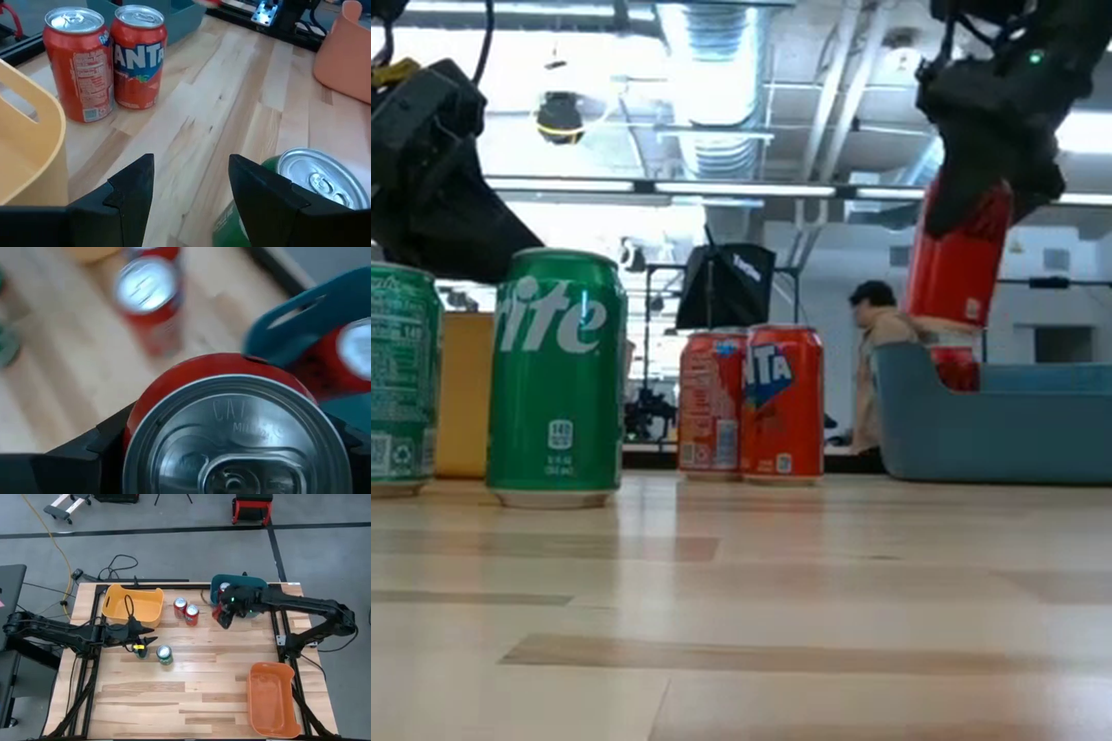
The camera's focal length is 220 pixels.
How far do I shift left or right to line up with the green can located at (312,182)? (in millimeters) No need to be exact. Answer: 72 to the right
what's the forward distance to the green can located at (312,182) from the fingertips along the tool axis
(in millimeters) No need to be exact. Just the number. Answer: 13
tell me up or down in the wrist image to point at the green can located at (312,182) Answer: down
